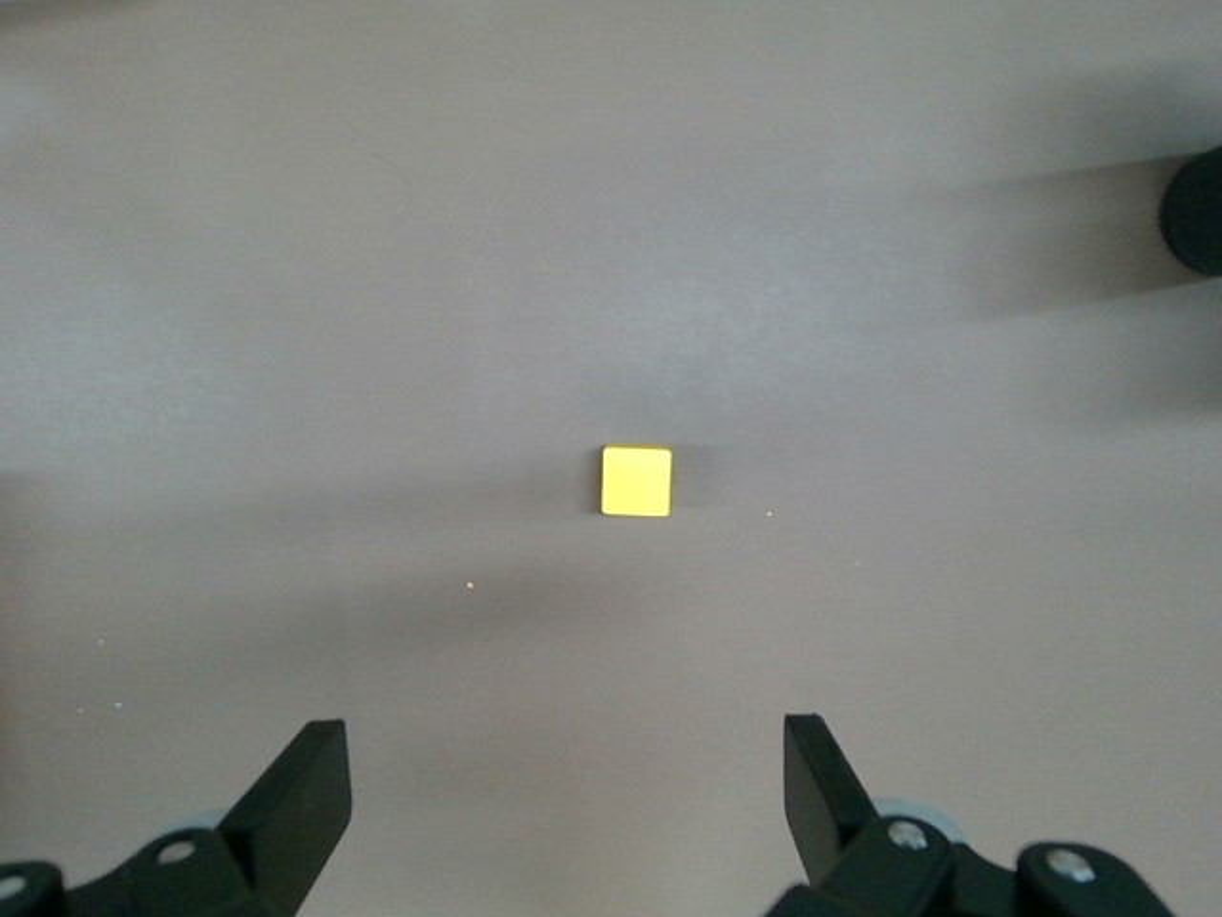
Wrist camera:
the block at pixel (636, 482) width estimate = 0.053 metres
